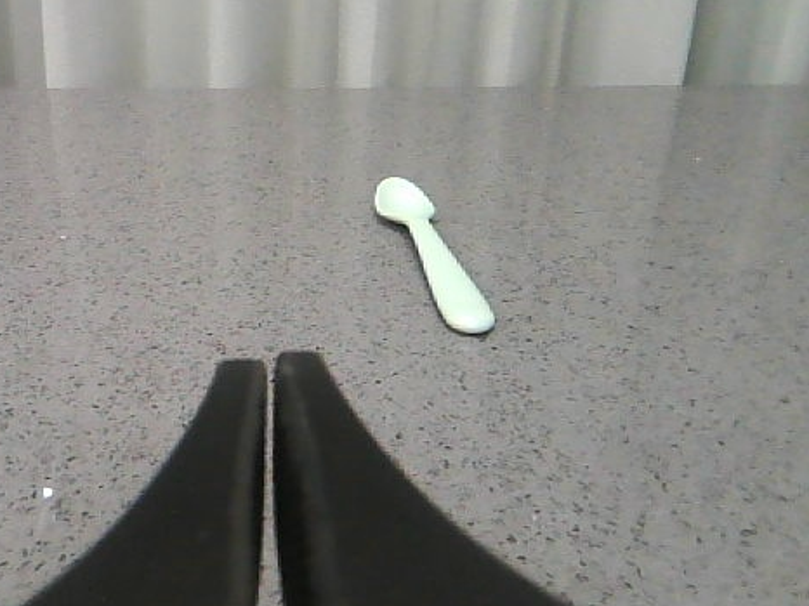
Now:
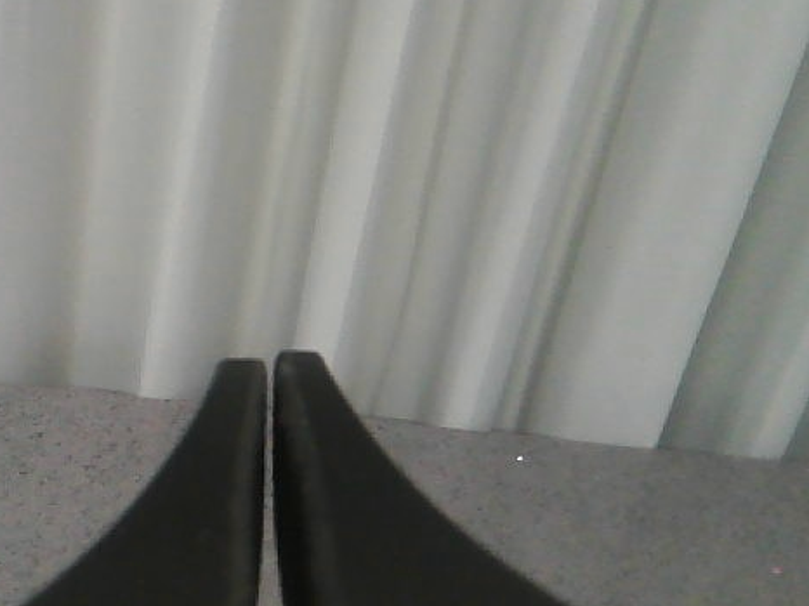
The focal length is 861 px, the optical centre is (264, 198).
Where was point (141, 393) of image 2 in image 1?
[210, 86]
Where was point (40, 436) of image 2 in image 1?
[129, 107]
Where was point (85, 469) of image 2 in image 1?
[171, 118]
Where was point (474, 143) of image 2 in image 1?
out of view
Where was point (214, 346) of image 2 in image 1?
[271, 48]
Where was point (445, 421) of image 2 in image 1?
[487, 82]
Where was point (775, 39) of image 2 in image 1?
out of view
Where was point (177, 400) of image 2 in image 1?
[244, 89]
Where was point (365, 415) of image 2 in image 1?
[413, 95]
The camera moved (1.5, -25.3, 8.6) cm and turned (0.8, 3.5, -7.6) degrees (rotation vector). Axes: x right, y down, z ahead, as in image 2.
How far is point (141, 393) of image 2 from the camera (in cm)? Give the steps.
In image 1: (210, 86)
Lens distortion: small
With the camera's turn undone = (210, 86) rotated by (-0.8, -3.5, 7.6) degrees = (172, 88)
Shift in y = 88 - 393 = -305 px
Pixels from centre = 88 - 198 = -110 px
Depth = (focal length * move down - pixels from centre * move ahead) / shift = (861 * (-25.3) - (-110) * 8.6) / (-305) = (-21783.3 - (-946)) / (-305) = -20837.3 / (-305) = 68.3 cm
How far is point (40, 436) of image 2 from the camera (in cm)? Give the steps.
In image 1: (129, 107)
Lens distortion: small
With the camera's turn undone = (129, 107) rotated by (-0.8, -3.5, 7.6) degrees = (88, 97)
Shift in y = 97 - 436 = -339 px
Pixels from centre = 97 - 198 = -101 px
Depth = (focal length * move down - pixels from centre * move ahead) / shift = (861 * (-25.3) - (-101) * 8.6) / (-339) = (-21783.3 - (-868.6)) / (-339) = -20914.7 / (-339) = 61.7 cm
